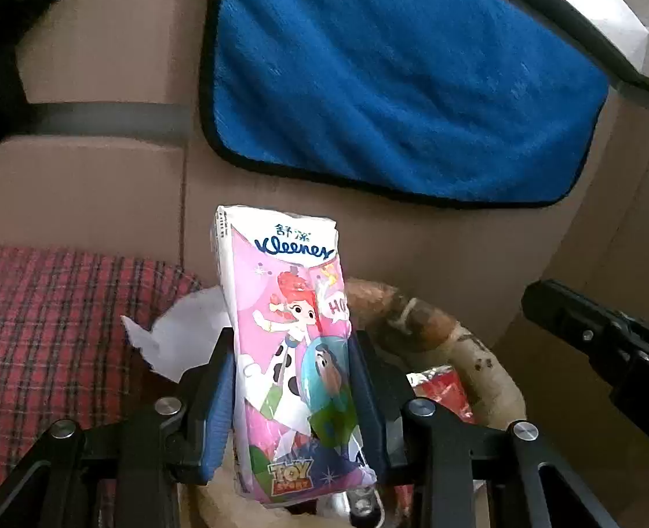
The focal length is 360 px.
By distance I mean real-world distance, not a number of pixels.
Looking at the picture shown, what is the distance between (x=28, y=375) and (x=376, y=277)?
28.4cm

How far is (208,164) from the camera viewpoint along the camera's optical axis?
0.22 meters

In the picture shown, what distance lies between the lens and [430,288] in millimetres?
349

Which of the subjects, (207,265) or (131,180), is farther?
(207,265)

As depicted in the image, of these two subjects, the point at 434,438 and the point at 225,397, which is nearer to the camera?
the point at 434,438

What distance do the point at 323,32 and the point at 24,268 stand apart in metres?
0.27

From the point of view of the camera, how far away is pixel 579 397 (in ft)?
1.05

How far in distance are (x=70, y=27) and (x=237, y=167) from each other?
15.3 centimetres

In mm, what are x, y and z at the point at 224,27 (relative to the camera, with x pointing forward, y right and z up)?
(159, -53, 130)

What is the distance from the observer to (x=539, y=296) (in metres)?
0.14

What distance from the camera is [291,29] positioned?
0.17 meters

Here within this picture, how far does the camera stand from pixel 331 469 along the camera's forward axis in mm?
97

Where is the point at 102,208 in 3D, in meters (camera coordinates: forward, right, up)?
(0.222, -0.162, 0.040)

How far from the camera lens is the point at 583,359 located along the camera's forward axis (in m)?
0.33

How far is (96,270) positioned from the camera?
0.23 metres

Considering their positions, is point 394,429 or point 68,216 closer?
point 394,429

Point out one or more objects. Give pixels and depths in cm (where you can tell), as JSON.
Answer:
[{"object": "pink cartoon-printed Kleenex tissue pack", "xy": [287, 317], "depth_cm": 11.6}, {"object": "crumpled white tissue", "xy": [182, 329]}, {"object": "drink can", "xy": [359, 506], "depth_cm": 14.9}]
